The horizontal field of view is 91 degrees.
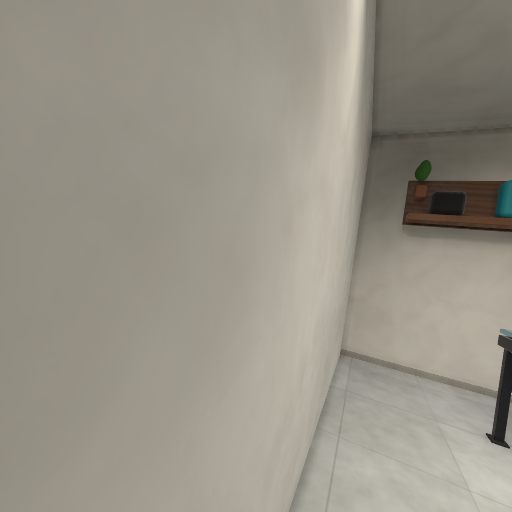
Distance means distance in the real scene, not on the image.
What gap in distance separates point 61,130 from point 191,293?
0.517 feet

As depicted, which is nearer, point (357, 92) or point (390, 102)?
point (357, 92)

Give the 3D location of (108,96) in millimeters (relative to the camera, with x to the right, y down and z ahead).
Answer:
(-87, -95, 148)

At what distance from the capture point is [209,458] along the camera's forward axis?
0.321m

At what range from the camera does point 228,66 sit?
0.249 m

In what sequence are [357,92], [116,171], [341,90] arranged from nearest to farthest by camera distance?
[116,171], [341,90], [357,92]

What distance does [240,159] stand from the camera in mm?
293

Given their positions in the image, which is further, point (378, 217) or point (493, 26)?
point (378, 217)

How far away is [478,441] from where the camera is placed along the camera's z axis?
157.2cm

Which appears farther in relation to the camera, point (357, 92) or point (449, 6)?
point (449, 6)

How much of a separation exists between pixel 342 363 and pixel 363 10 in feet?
8.621

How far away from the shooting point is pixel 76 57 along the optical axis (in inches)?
5.13

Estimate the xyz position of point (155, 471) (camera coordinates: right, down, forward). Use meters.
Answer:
(-0.093, 0.199, 0.229)

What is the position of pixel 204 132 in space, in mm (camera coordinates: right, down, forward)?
(-47, -114, 229)

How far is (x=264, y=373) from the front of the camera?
477mm

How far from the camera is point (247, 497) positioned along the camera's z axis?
1.583 feet

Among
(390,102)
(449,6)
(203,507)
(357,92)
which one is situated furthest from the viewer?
(390,102)

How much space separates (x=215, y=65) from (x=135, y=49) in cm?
9.4

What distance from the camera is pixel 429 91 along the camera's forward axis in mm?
2018

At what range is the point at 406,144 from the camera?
2655mm

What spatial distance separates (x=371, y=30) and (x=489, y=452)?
2.538 metres

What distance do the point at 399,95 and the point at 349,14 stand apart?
68.76 inches

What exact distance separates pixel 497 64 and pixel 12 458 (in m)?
2.743
